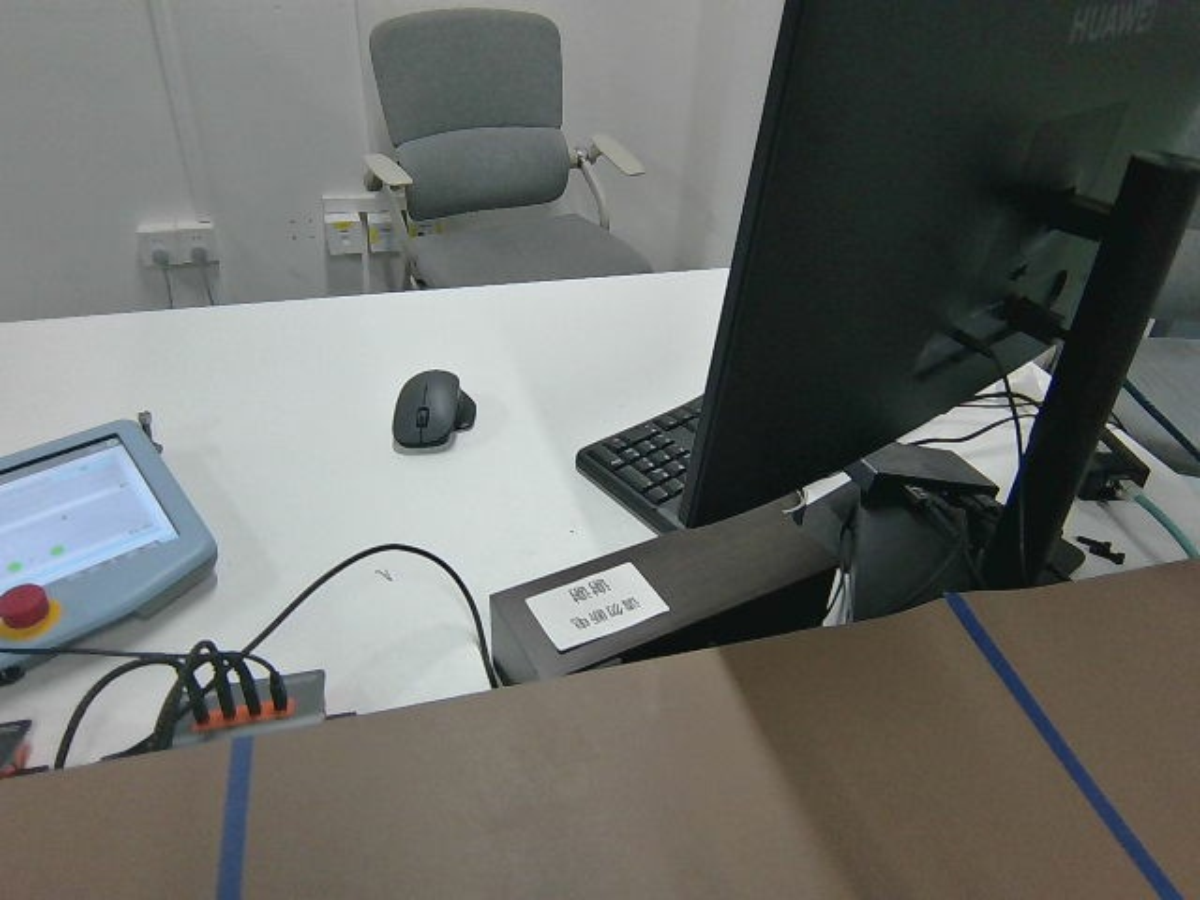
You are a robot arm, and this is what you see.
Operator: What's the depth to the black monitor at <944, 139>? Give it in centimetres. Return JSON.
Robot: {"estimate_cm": 43.8}
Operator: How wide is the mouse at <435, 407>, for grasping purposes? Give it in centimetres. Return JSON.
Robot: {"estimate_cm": 7.5}
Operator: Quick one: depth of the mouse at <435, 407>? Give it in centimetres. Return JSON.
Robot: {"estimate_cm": 80.1}
